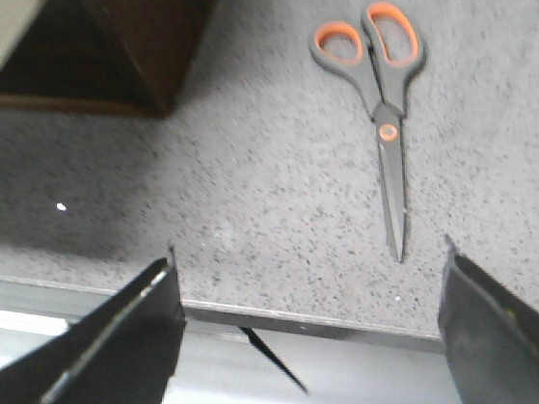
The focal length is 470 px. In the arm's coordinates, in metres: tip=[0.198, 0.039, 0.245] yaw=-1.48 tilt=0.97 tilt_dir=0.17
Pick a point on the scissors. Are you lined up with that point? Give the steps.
Scissors: pixel (380, 76)
Going straight down, the gripper lands at: (350, 387)
Offset right in the image ≈ 0.034 m
Offset up in the image ≈ 0.186 m
Image right, in the arm's axes = (cos(yaw), sin(yaw)) = (cos(-1.48), sin(-1.48)) = (0.091, -0.996)
Image up, in the arm's axes = (-sin(yaw), cos(yaw)) = (0.996, 0.091)
Move = offset right × image right + offset up × image up = 0.034 × (0.091, -0.996) + 0.186 × (0.996, 0.091) = (0.188, -0.017) m
Goal = tip + move = (0.198, 0.039) + (0.188, -0.017) = (0.386, 0.022) m
Distance to move = √(0.188² + (-0.017)²) = 0.189 m
Lined up (within 0.02 m)? 0.189 ≥ 0.02, so no
